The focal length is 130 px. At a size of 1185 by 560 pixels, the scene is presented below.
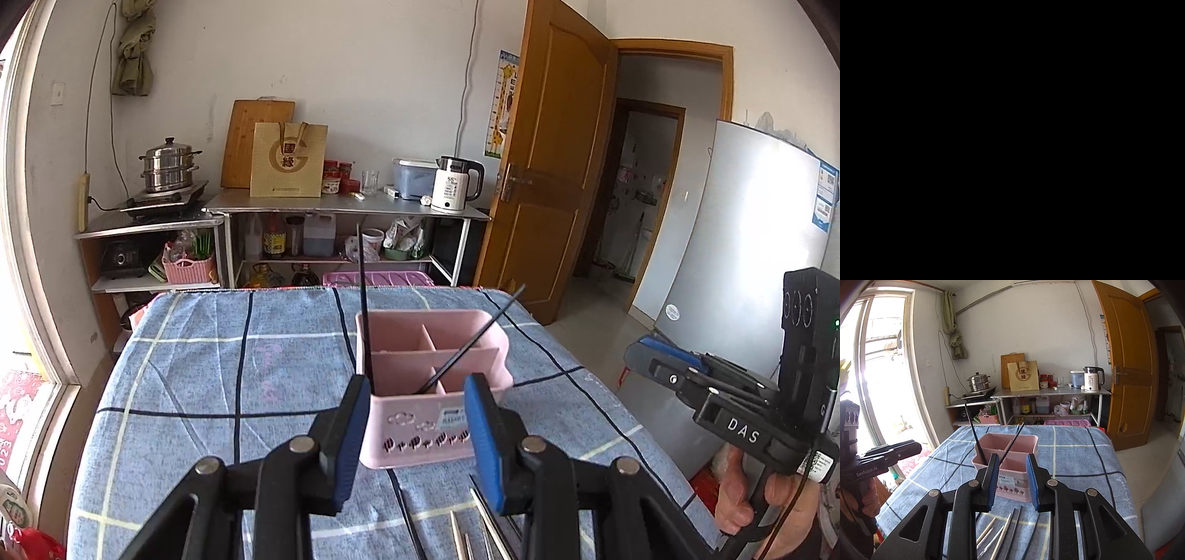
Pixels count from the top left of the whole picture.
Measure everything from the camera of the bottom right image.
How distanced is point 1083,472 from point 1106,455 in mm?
123

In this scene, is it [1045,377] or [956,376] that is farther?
[956,376]

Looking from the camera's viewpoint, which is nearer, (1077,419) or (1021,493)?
(1021,493)

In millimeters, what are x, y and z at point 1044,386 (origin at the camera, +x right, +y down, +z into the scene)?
(369, -424, 1407)

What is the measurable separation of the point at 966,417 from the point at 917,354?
1008mm

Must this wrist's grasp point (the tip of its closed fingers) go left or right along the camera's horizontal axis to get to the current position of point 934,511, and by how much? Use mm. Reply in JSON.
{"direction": "left", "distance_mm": 42}

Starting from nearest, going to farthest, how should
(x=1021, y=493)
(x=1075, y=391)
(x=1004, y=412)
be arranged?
(x=1021, y=493) → (x=1075, y=391) → (x=1004, y=412)

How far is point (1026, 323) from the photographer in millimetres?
1270

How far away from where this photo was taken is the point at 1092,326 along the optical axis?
103.4 centimetres

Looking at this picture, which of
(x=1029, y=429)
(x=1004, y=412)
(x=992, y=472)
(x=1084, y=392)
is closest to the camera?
(x=992, y=472)

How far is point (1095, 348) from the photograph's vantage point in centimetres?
116.4

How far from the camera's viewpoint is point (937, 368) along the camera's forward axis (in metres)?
1.312

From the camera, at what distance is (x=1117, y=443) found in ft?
3.850

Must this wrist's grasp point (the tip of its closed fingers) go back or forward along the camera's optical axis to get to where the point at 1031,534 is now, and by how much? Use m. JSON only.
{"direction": "forward", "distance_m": 0.075}

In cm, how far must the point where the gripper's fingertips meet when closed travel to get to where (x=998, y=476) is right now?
17.5

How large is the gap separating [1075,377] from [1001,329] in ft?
3.551

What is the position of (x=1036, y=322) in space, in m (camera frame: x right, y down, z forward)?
(0.304, -1.234, 1.234)

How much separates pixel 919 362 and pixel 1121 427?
7.572 ft

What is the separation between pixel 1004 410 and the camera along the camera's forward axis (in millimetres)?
1408

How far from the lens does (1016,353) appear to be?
147.9cm

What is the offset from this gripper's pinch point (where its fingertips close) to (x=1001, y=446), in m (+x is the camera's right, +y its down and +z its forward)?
(-0.029, 0.022, 0.227)

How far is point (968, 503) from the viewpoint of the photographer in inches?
2.36

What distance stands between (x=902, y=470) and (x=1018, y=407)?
6.362 ft

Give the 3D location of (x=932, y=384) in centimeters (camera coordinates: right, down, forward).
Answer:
(-90.5, -46.5, 128.3)

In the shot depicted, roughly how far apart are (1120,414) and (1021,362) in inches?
46.89

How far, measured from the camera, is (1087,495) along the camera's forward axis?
62 millimetres
